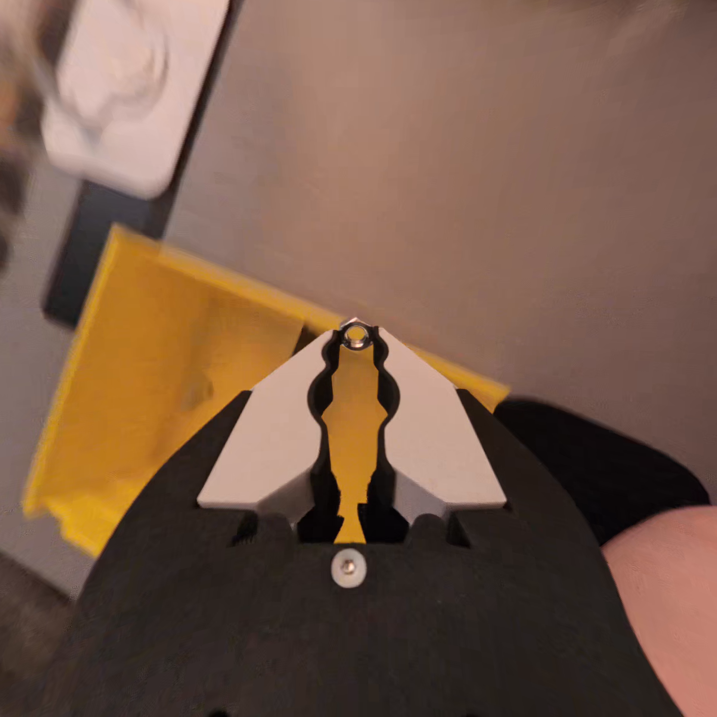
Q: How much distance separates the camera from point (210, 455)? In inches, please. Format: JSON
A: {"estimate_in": 3}
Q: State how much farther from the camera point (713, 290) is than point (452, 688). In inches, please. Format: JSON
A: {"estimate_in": 8}
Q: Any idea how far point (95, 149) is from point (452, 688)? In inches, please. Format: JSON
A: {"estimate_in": 19}
